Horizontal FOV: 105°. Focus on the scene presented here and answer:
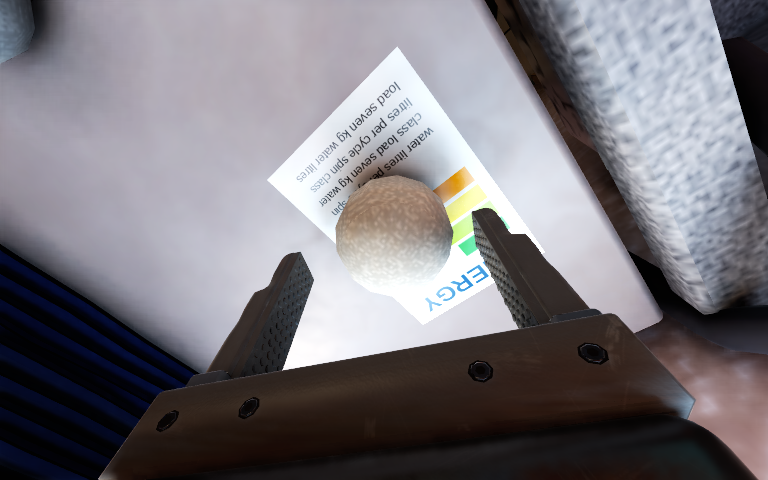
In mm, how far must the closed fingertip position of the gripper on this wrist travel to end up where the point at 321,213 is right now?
54

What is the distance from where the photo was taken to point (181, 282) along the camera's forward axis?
0.695ft

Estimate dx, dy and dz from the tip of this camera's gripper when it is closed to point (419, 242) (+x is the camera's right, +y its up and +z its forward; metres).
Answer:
(0.014, 0.003, -0.026)

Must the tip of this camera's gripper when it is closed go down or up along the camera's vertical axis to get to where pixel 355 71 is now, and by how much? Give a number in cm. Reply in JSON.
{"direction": "up", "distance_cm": 8.8}

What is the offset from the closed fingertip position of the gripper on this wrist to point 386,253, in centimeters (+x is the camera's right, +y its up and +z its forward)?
(-0.1, -0.2, -2.5)

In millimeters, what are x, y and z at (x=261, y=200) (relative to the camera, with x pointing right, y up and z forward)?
(-75, 24, 180)

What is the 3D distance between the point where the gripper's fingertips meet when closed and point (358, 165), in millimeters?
51

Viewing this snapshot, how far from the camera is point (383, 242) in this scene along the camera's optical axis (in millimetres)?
128

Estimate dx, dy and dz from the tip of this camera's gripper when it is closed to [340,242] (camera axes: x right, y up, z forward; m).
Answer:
(-0.022, 0.003, -0.014)

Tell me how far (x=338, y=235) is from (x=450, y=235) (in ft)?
0.18

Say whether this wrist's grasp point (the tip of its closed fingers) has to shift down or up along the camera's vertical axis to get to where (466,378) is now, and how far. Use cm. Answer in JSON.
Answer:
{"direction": "down", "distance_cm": 2.3}

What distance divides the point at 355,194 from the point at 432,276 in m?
0.06

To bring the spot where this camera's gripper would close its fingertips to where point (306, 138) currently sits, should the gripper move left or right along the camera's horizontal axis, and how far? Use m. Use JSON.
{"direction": "left", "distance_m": 0.044}

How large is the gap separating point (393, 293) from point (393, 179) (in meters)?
0.06

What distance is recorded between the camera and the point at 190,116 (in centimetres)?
15.8

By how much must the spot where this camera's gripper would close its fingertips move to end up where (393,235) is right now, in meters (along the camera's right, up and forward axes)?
(0.002, 0.006, -0.027)

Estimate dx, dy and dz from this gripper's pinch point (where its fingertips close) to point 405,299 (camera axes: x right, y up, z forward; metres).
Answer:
(0.014, -0.039, 0.059)

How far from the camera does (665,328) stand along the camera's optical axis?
0.815ft

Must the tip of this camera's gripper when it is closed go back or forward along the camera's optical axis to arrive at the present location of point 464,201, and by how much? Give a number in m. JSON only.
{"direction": "forward", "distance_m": 0.023}

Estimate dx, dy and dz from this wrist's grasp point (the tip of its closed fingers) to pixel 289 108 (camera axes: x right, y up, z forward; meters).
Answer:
(-0.051, 0.073, 0.001)
